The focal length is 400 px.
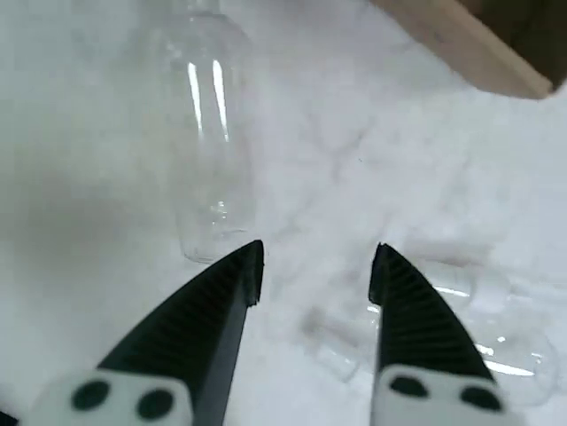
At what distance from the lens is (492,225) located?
201 millimetres

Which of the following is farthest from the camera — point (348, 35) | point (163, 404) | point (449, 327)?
point (348, 35)

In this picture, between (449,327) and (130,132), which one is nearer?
(449,327)

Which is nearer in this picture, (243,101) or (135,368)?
(135,368)

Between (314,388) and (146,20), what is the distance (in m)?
0.21

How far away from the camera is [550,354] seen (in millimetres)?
224

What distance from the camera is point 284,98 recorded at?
0.595 feet

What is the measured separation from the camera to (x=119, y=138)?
0.615ft

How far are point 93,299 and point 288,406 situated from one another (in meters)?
0.13

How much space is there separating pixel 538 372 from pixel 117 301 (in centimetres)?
23.8

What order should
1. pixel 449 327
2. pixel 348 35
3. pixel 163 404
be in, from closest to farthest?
pixel 163 404, pixel 449 327, pixel 348 35

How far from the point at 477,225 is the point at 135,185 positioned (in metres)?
0.17

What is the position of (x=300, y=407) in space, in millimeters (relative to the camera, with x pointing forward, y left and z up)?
(236, -6, -114)

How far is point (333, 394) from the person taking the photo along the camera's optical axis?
0.23 meters

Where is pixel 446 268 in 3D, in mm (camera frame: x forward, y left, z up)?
(208, -81, -29)

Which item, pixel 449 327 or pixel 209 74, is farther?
pixel 209 74

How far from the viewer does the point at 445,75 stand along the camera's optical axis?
178 mm

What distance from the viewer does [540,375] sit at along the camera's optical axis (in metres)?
0.23

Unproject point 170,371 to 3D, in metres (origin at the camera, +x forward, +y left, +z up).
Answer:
(0.081, 0.024, -0.032)

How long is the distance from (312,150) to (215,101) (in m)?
0.05

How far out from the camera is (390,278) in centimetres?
11.8

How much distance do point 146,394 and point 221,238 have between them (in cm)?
13.4

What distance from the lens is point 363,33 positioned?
173 millimetres
